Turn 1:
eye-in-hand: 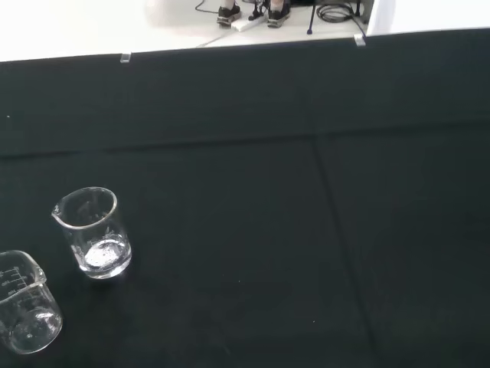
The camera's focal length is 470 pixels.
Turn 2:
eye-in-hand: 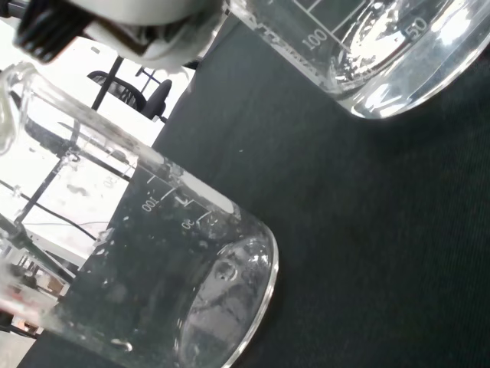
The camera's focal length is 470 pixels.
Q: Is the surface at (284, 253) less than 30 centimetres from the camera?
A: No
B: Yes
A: B
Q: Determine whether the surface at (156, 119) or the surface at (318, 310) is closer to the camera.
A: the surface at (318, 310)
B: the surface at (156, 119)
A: A
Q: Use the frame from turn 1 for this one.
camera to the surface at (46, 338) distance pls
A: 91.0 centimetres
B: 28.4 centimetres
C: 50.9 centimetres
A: C
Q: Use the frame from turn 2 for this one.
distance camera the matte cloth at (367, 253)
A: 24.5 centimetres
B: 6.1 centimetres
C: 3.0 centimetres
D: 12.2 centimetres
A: D
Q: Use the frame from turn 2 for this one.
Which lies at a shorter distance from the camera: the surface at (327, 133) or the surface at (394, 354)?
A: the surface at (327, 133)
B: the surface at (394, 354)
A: B
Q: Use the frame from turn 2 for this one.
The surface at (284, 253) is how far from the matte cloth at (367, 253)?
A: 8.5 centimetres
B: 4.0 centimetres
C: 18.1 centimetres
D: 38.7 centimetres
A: B
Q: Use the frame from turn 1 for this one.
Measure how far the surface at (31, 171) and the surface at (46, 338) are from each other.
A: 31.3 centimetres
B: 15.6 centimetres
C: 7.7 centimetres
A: A
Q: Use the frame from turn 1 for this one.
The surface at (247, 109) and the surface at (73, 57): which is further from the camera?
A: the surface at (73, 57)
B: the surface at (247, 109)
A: A
